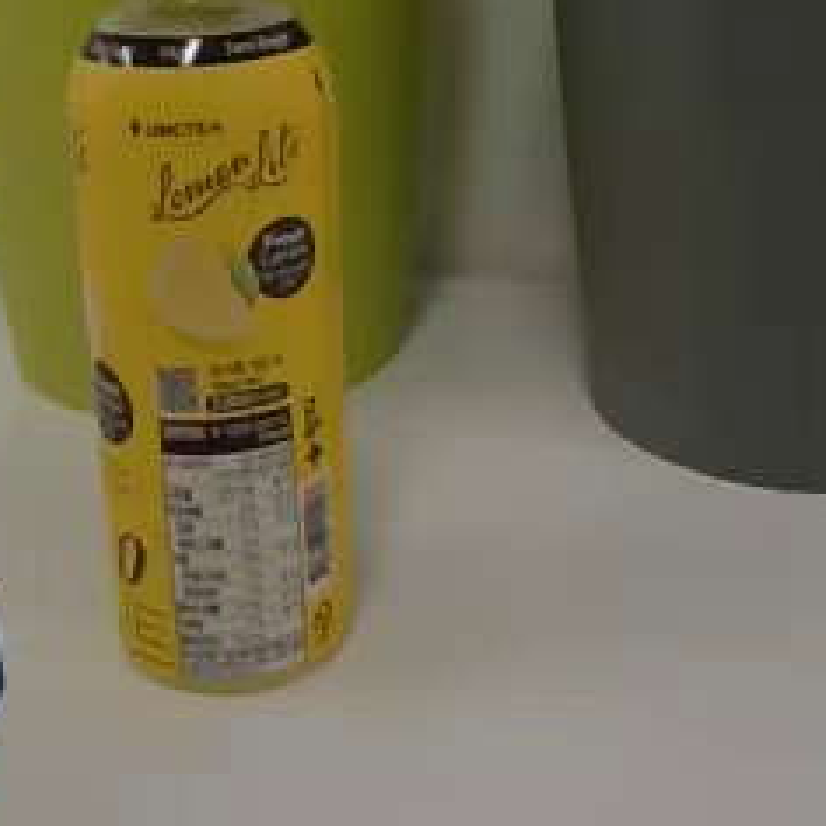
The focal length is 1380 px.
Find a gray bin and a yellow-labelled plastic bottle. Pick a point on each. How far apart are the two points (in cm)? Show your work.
Gray bin: pixel (824, 117), depth ≈ 40.3 cm
Yellow-labelled plastic bottle: pixel (204, 148), depth ≈ 30.5 cm
Difference across the image ≈ 16.1 cm
Depth difference = 40.3 - 30.5 = 9.8 cm
Total distance = sqrt(difference across the image^2 + depth difference^2) = sqrt(16.1^2 + 9.8^2) = 18.8 cm
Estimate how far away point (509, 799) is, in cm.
31.8
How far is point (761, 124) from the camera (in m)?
0.409
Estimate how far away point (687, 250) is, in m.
0.439
